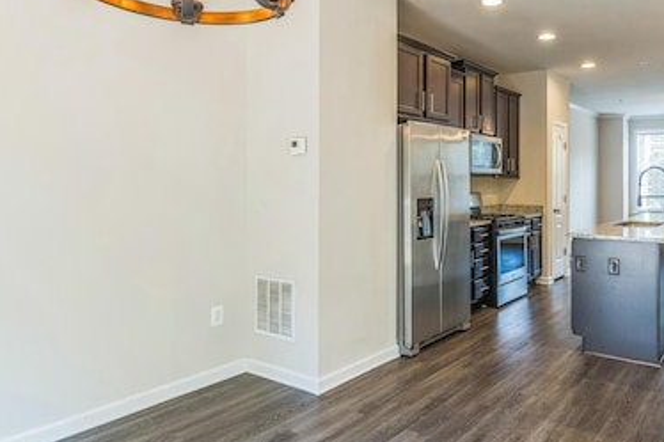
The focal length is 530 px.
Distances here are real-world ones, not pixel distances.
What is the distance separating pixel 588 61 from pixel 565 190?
1964 mm

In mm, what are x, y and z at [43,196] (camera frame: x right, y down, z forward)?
(-1427, -142, 2962)

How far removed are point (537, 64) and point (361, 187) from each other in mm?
3556

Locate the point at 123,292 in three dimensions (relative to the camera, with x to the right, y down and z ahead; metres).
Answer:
(-1.15, 0.39, 3.30)

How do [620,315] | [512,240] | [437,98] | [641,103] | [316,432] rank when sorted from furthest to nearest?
[641,103], [512,240], [437,98], [620,315], [316,432]

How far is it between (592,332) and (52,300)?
3544 mm

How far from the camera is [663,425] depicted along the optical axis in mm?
2722

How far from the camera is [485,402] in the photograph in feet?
10.5

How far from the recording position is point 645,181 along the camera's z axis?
9.95m

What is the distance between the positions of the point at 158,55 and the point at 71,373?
1.84 meters

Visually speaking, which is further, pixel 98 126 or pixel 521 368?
pixel 521 368

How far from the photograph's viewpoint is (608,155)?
10160 millimetres

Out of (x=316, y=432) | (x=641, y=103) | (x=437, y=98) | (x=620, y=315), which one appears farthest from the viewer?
(x=641, y=103)

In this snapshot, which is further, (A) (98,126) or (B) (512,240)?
(B) (512,240)

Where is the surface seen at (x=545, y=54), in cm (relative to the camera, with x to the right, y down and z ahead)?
(235, -184, 536)

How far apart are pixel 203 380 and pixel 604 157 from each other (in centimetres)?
951

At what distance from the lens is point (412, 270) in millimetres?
3990

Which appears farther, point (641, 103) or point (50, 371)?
point (641, 103)

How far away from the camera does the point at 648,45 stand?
15.6 ft

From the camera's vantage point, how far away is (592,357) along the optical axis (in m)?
3.81

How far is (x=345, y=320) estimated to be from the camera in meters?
3.65

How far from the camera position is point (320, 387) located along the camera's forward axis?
11.5 ft

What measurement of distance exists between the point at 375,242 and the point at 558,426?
1.69 meters
